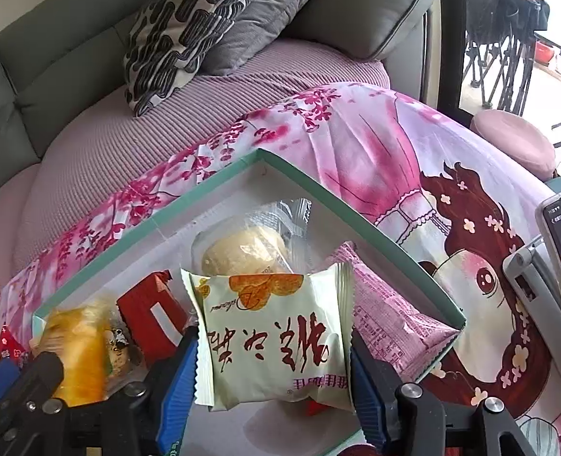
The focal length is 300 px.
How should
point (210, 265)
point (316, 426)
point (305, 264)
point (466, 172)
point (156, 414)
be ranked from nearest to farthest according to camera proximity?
point (156, 414), point (316, 426), point (210, 265), point (305, 264), point (466, 172)

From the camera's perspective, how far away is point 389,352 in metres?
0.128

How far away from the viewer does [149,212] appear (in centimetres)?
29.7

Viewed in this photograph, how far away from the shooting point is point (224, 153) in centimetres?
33.1

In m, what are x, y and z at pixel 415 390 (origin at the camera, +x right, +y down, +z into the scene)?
(0.040, 0.046, 0.070)

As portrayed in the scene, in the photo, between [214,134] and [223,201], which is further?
[214,134]

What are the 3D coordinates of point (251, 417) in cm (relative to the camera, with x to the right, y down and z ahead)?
(-1.7, 11.6, 15.4)

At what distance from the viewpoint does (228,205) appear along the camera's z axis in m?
0.275

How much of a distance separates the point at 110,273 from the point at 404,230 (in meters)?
0.263

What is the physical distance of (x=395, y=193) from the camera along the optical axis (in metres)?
0.238

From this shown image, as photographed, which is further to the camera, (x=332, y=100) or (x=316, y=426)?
(x=332, y=100)

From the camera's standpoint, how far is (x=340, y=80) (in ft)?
1.500

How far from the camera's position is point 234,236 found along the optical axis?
0.607 feet

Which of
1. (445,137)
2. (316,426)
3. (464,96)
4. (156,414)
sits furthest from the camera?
(464,96)

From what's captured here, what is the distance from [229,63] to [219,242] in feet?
1.326

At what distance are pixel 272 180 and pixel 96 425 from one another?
24.5 centimetres

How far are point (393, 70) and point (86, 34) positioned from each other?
0.878 m

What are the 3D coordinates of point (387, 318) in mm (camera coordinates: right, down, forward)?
(54, 44, 135)

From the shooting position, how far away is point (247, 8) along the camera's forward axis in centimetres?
43.0

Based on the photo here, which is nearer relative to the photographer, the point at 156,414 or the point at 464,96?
the point at 156,414

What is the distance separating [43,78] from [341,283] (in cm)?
101.7

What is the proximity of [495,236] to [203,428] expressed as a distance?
261 millimetres

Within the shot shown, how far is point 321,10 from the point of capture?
1.529ft
